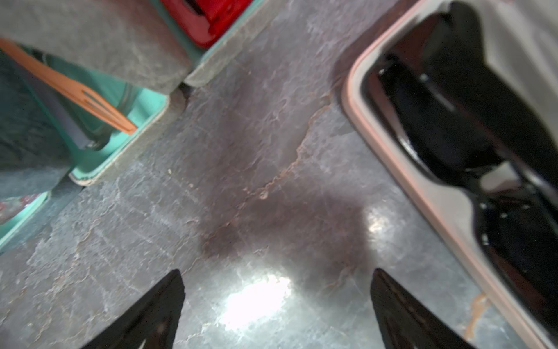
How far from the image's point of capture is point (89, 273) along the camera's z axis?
0.121 meters

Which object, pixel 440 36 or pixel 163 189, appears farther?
pixel 163 189

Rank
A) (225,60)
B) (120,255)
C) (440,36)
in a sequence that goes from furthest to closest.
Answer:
1. (120,255)
2. (225,60)
3. (440,36)

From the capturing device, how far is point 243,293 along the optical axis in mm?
111

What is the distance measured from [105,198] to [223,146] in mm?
78

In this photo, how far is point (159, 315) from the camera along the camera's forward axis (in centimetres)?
7.6

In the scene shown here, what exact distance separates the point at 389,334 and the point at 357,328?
0.032m

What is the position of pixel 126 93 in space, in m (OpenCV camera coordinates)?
(-0.074, -0.036, 0.098)

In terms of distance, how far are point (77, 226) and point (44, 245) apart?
2.7 centimetres

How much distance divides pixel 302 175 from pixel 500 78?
0.081 m

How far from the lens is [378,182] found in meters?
0.099

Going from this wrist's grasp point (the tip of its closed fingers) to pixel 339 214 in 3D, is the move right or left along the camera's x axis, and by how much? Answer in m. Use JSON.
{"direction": "right", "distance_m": 0.033}

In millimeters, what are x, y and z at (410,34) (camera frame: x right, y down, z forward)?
(52, -48, 74)

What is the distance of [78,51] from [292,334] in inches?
5.55

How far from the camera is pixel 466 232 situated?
0.308 feet

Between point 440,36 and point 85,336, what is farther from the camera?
point 85,336

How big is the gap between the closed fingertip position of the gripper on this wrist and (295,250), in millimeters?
18

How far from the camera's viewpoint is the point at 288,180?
0.340 ft

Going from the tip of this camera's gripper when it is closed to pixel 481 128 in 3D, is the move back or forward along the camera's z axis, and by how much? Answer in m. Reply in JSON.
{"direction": "back", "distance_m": 0.023}

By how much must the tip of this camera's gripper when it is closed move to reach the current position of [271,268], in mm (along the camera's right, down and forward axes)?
(-3, -1, 13)

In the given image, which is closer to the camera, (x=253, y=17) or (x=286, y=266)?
(x=253, y=17)

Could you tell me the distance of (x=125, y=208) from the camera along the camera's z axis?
0.115 m

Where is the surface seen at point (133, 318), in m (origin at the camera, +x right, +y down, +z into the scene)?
(-0.047, 0.046, 0.065)

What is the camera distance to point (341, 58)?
9.6 cm

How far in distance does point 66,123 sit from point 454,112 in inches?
6.33

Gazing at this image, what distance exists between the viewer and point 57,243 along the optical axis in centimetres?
12.1

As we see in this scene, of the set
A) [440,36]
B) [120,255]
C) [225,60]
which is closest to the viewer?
[440,36]
